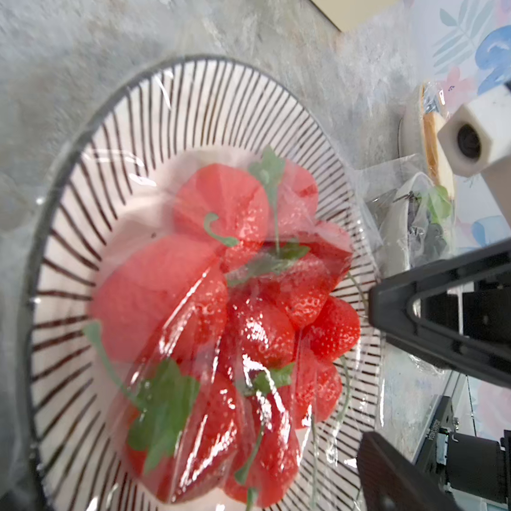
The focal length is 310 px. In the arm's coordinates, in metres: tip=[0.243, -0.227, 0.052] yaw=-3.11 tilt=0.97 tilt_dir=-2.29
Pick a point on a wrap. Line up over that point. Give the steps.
Wrap: at (207, 418)
Going straight down, the gripper lands at: (227, 443)
Offset right in the image: about -0.008 m
Offset up in the image: about 0.008 m
Image right, in the arm's axes = (cos(yaw), sin(yaw)) = (cos(-3.11), sin(-3.11)) = (-1.000, -0.032)
Image up, in the arm's axes = (-sin(yaw), cos(yaw)) = (0.032, -1.000)
Move = offset right * image right + offset up * image up = -0.008 * (-1.000, -0.032) + 0.008 * (0.032, -1.000) = (0.008, -0.008) m
Target = tip + move = (0.243, -0.227) + (0.008, -0.008) = (0.251, -0.235) m
Length of the move = sqrt(0.008^2 + (-0.008)^2) = 0.011 m
Already lined up (within 0.02 m)? 0.011 < 0.02, so yes
